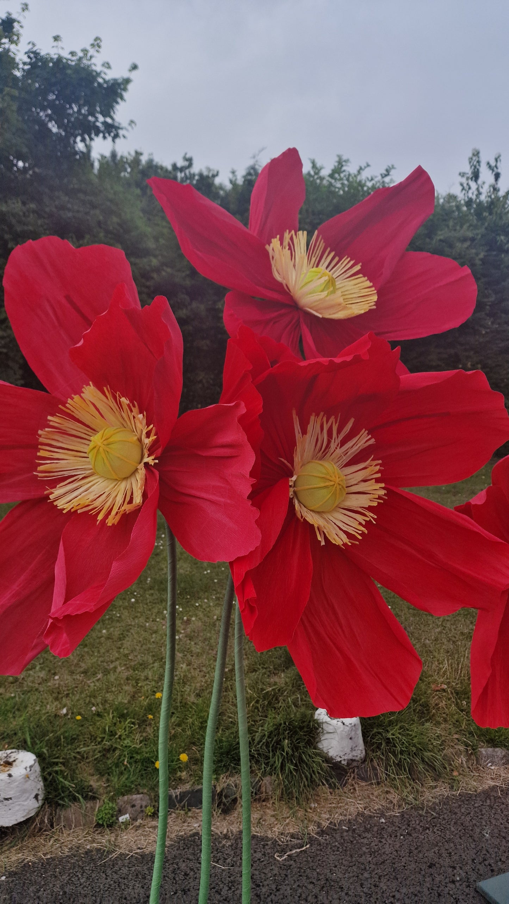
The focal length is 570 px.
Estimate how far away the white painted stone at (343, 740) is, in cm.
208.8
